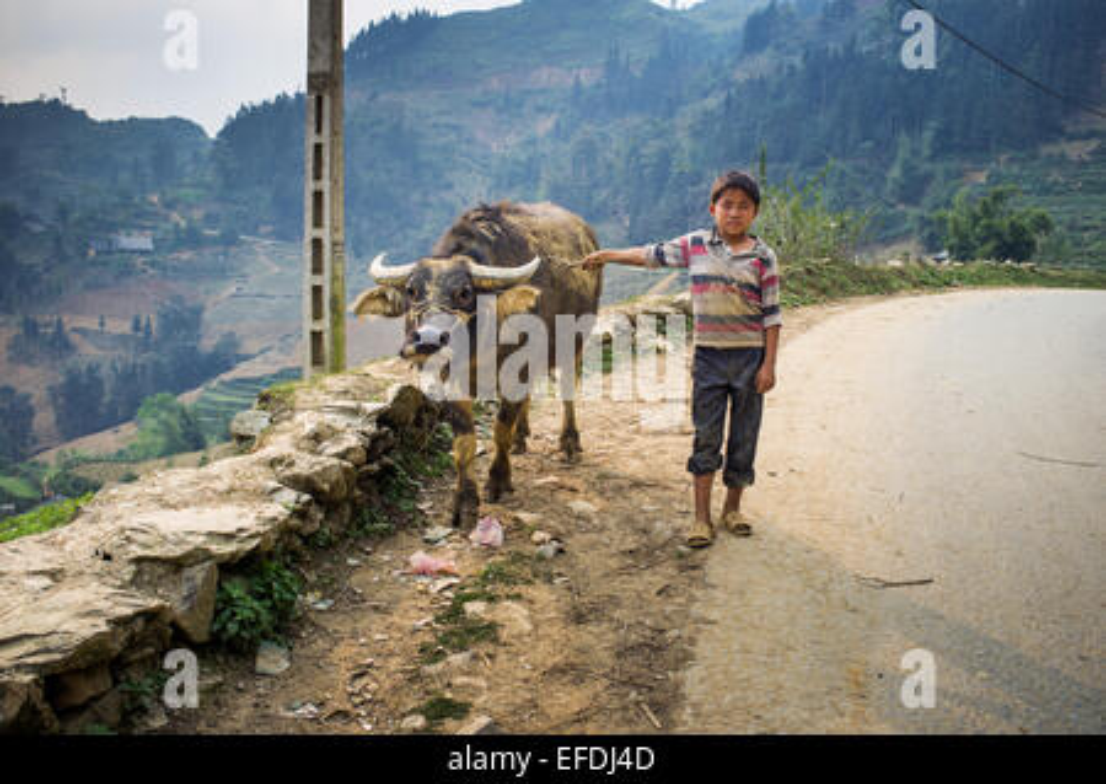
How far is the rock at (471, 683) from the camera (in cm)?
300.6
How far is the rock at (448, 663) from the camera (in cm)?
314.5
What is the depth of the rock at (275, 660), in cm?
315.4
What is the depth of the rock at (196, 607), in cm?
299.8
